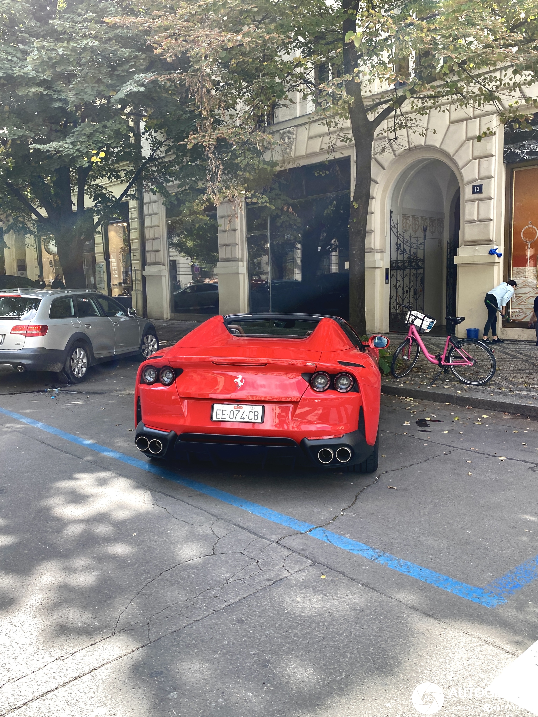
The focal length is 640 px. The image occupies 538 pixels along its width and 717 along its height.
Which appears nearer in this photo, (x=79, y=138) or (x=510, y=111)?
(x=510, y=111)

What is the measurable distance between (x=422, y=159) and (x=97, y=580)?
14.6m

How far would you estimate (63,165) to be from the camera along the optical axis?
1554 cm

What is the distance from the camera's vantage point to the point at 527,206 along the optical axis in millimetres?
13820

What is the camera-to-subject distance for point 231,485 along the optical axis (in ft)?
16.2

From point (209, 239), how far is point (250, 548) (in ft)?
59.8

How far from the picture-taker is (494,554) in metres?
3.71

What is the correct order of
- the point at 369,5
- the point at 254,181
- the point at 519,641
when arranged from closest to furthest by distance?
1. the point at 519,641
2. the point at 369,5
3. the point at 254,181

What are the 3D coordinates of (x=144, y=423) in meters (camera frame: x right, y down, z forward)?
(-0.96, 0.50, 4.98)

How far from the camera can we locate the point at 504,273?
1421 centimetres

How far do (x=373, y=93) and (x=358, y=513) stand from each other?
1403cm

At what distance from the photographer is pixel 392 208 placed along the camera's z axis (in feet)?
54.6

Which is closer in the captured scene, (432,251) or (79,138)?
(79,138)

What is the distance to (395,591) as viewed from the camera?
10.6 feet

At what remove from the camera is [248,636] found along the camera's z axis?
282cm

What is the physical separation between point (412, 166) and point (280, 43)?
664 cm

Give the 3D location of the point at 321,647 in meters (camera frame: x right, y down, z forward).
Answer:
(0.22, 1.23, 2.75)

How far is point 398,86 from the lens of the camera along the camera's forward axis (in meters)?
15.1

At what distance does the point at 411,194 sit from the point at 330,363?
1365 centimetres

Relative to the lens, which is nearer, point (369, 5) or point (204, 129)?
point (369, 5)

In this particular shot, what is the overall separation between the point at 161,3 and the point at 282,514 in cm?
1007

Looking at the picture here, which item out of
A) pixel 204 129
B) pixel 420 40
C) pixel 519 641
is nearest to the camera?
pixel 519 641

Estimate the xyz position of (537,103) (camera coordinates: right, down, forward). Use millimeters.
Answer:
(4313, -4106, 10359)
